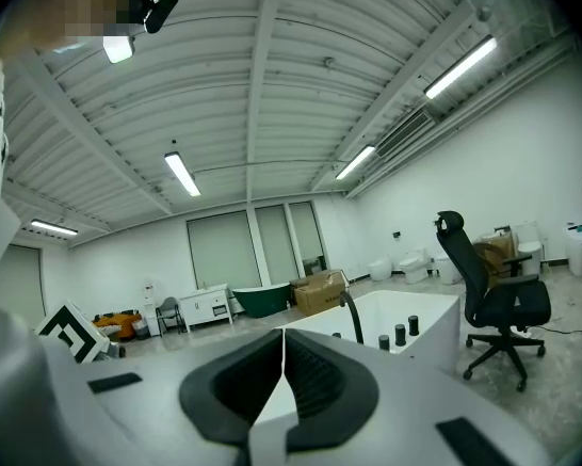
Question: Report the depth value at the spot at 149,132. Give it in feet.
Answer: About 4.8 ft

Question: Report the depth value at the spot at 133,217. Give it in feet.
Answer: About 9.9 ft

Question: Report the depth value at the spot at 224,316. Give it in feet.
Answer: About 9.8 ft

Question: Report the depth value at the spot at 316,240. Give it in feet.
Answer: About 15.1 ft

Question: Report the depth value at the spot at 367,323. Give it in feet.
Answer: About 3.8 ft

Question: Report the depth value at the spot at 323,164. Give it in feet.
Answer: About 11.8 ft

